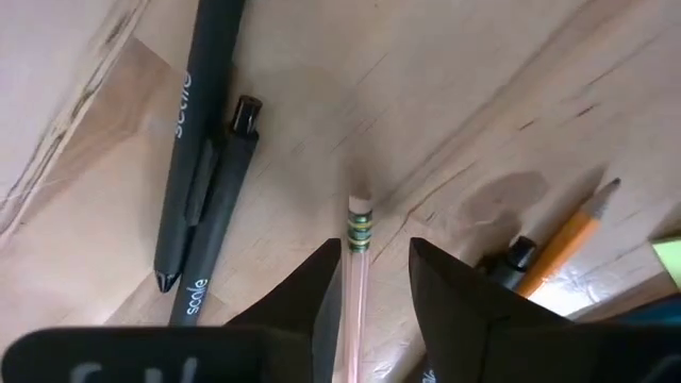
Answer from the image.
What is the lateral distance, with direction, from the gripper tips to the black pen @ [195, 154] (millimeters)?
Left: 52mm.
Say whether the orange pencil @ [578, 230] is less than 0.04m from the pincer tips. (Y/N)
N.
